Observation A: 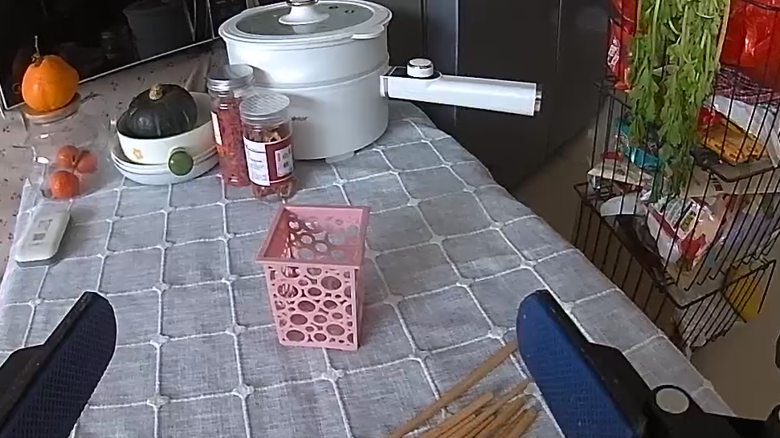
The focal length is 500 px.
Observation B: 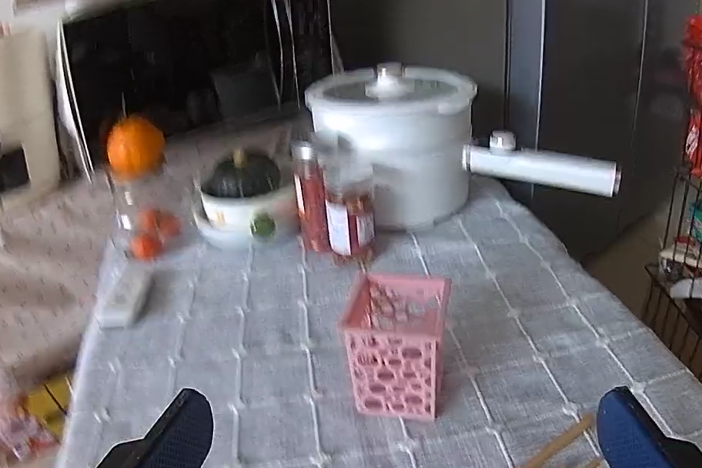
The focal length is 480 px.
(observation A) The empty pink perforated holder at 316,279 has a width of 74 millimeters.
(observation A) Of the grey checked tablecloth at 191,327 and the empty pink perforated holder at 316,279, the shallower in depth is the empty pink perforated holder.
